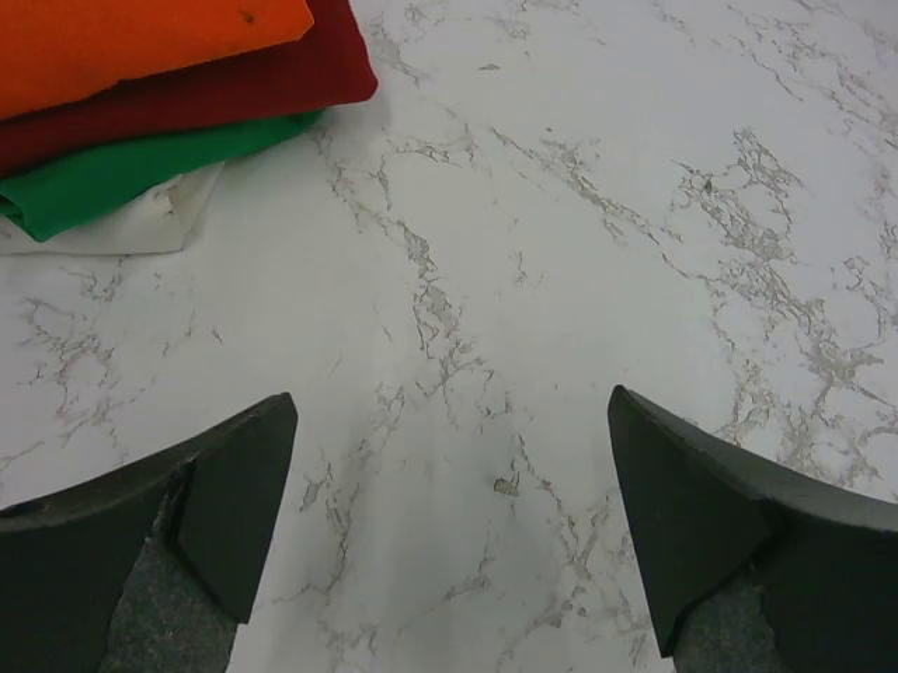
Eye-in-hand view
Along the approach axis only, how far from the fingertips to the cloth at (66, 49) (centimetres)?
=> about 11.3 centimetres
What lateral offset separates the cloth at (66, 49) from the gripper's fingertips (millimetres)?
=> 131 millimetres left
